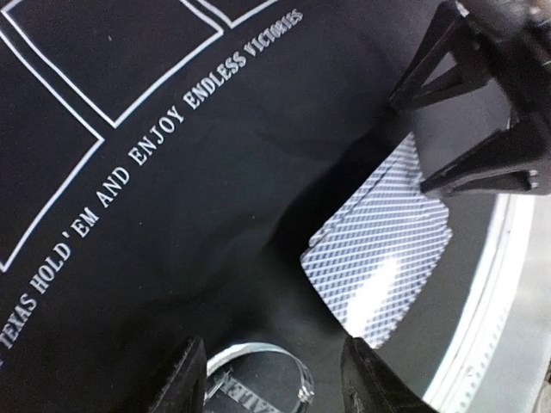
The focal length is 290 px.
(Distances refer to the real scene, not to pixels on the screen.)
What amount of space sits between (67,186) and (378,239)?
0.452ft

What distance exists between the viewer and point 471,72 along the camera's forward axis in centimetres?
14.5

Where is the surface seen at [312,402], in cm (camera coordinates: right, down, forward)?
(2.1, 10.6, 13.0)

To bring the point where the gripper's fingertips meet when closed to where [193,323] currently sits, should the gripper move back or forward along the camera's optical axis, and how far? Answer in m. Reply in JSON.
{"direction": "forward", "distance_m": 0.018}

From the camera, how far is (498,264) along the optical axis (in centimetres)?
22.7

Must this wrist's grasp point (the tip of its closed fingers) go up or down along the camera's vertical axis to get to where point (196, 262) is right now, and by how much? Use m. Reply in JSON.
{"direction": "up", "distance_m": 0.027}

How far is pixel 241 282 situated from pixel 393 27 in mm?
215

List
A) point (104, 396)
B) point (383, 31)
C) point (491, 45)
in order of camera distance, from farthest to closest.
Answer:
point (383, 31) > point (491, 45) > point (104, 396)

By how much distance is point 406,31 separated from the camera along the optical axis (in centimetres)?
19.7

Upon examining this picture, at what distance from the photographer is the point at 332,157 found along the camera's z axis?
148 mm

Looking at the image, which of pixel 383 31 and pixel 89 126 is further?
pixel 383 31

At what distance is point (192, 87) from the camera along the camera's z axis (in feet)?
0.394

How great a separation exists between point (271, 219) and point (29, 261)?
4.17 inches

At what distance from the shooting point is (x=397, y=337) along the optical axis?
0.158 meters

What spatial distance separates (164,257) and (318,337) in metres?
0.085

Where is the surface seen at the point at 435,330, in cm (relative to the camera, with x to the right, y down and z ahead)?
(11.6, 9.2, 17.5)

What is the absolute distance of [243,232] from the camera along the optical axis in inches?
4.91

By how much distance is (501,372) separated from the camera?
0.236 meters

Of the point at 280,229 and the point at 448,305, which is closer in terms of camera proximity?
the point at 280,229

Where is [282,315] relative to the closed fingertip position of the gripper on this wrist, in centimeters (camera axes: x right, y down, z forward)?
(0.4, 0.0, 3.5)

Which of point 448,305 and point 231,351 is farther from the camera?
point 448,305

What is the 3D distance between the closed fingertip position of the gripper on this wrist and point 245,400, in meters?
0.044

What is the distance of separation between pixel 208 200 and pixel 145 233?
2.9 cm

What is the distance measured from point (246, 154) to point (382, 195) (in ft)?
0.224

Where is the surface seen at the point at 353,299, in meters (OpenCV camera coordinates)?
(0.036, 0.043, 0.123)

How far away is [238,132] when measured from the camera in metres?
0.128

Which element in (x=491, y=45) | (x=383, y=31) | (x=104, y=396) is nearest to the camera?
(x=104, y=396)
